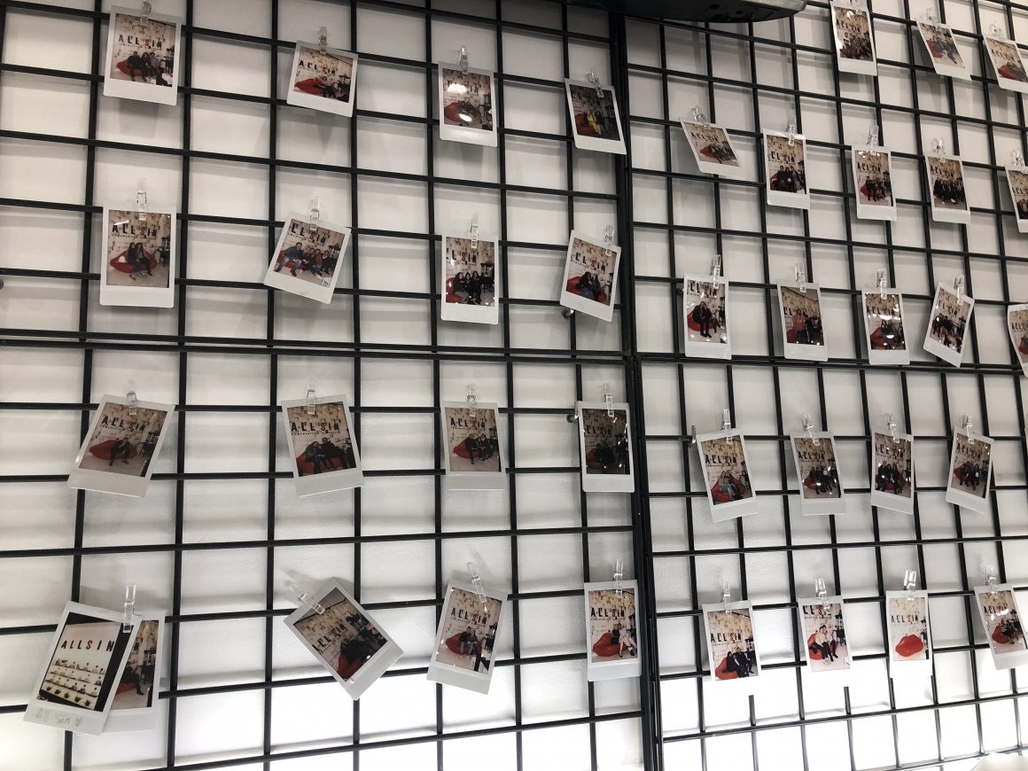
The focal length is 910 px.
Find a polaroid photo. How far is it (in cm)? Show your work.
Location: (81, 669)
Edge pixels: (58, 728), (106, 610)
Size in the image = sqrt((106 - 58)^2 + (728 - 610)^2) = 127 px
Actual size ≈ 8.4 cm
Depth = focal length * actual size / size in the image = 910 * 8.4 / 127 = 60.2 cm
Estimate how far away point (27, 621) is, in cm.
61.0
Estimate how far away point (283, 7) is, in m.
0.717
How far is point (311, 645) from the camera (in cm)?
64.1
